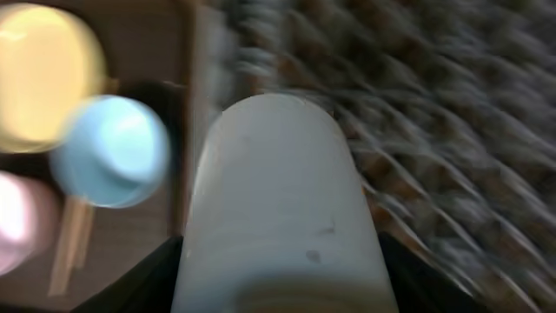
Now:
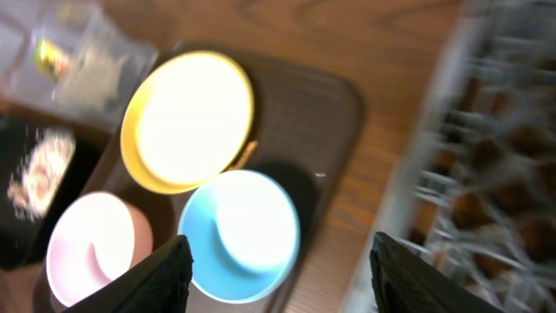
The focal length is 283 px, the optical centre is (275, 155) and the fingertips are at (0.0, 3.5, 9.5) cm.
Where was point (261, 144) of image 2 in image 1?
[121, 79]
